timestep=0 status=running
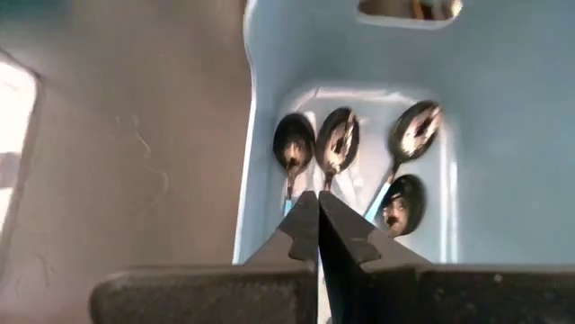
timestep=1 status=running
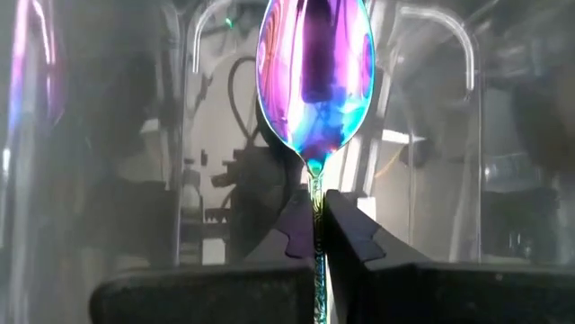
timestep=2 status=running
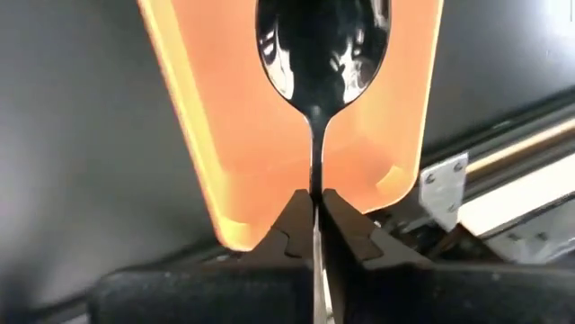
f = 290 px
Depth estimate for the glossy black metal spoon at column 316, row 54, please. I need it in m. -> 0.084 metres
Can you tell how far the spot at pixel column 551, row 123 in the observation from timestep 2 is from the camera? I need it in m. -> 0.287 metres
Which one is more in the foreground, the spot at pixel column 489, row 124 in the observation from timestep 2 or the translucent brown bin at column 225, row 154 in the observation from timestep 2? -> the translucent brown bin at column 225, row 154 in the observation from timestep 2
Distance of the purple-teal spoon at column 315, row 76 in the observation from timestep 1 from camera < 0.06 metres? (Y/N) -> N
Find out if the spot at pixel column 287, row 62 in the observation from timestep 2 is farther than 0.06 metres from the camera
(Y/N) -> Y
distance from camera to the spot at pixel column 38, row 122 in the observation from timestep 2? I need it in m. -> 0.160 metres
